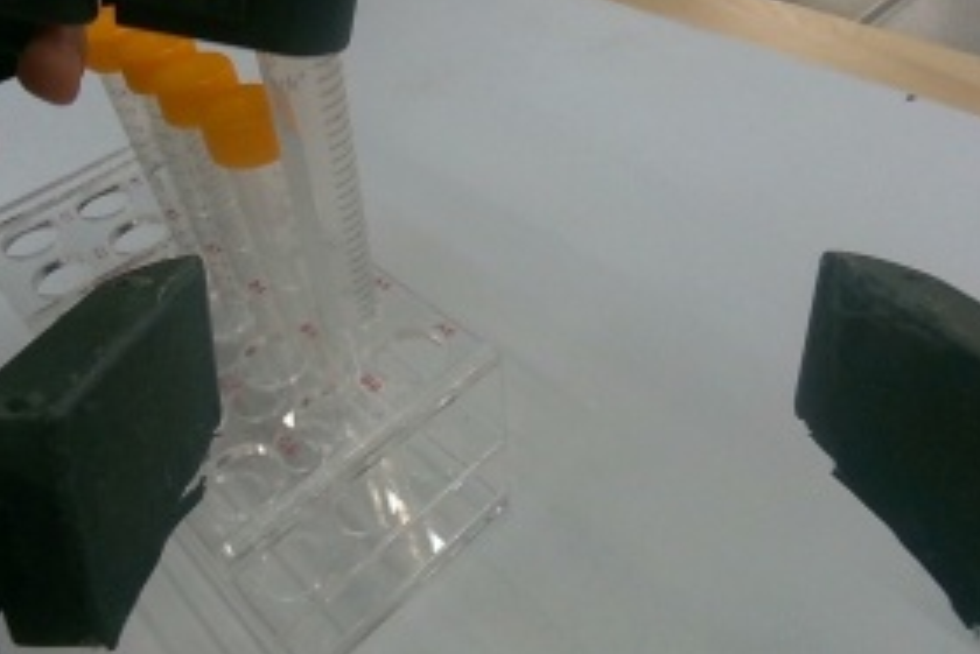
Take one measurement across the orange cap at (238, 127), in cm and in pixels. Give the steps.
Actual size ~ 1.8 cm
Edge pixels: (231, 90), (246, 166)
Size in pixels = sqrt((246 - 231)**2 + (166 - 90)**2) = 77 px
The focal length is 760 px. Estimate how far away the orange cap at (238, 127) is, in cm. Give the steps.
Depth = focal length * actual size / size in pixels = 760 * 1.8 / 77 = 17.8 cm
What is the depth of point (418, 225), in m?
0.330
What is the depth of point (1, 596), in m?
0.067
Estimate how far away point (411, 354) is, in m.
0.186
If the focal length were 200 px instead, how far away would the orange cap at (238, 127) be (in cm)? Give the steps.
Depth = focal length * actual size / size in pixels = 200 * 1.8 / 77 = 4.7 cm
